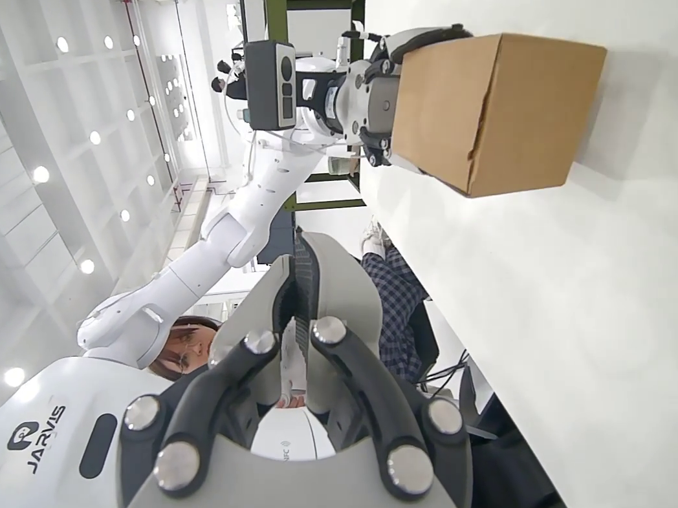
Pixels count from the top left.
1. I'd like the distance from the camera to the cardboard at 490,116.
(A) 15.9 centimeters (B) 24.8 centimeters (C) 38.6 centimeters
(A) 15.9 centimeters
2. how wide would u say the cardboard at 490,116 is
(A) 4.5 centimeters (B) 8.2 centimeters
(B) 8.2 centimeters
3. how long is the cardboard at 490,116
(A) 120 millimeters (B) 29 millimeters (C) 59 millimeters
(A) 120 millimeters
